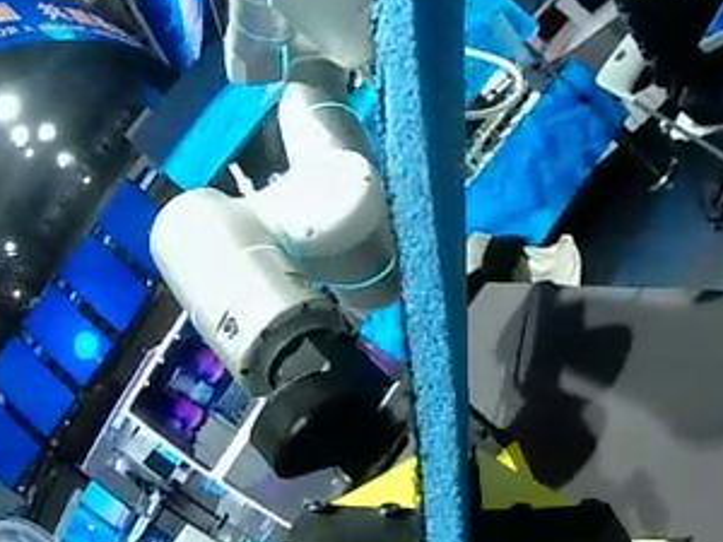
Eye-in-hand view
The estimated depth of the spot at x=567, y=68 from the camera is 8 feet.
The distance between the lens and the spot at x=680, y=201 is 6 feet.
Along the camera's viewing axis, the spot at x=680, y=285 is 5 feet out.
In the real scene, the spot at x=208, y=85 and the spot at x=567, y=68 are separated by 6 feet, point to point.
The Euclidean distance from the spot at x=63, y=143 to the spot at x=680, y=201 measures 21 feet.
